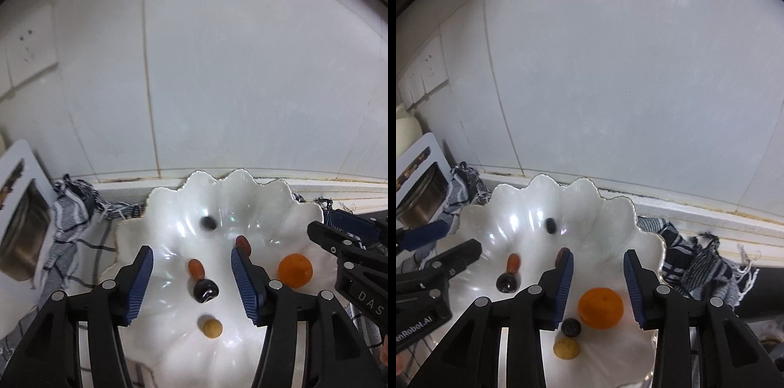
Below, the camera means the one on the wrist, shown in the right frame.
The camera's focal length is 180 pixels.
the surface at column 486, row 222 to the striped cloth near column 700, row 269 straight line:
0.284 meters
est. distance the blurred berry near column 551, row 225 to the orange near column 600, row 308:
0.133 meters
distance camera to the dark berry near column 571, row 327:
0.154 meters
est. distance the white scalloped bowl near column 620, row 214 to the yellow berry near column 566, row 349:
0.162 meters
measured distance the surface at column 524, row 210 to the dark berry near column 571, row 327:
0.163 meters
